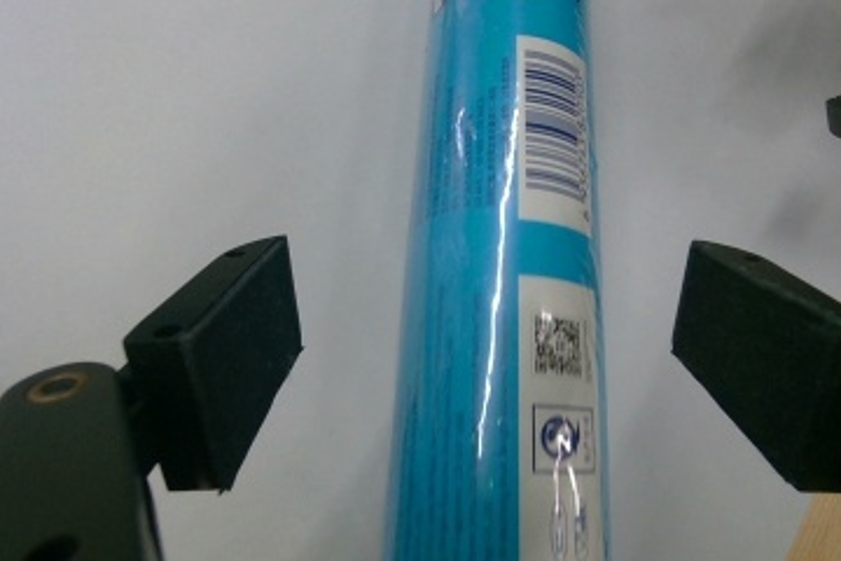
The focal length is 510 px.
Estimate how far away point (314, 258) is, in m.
0.187
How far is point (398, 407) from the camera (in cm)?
13.8
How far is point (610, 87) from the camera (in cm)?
21.5
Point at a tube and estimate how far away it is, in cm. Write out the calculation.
Pixel: (473, 176)
Edges: (412, 280), (599, 280)
Size in pixels = 599 - 412 = 187 px
Real size: about 5.2 cm
Distance from the camera = focal length * real size / size in pixels = 510 * 5.2 / 187 = 14.2 cm
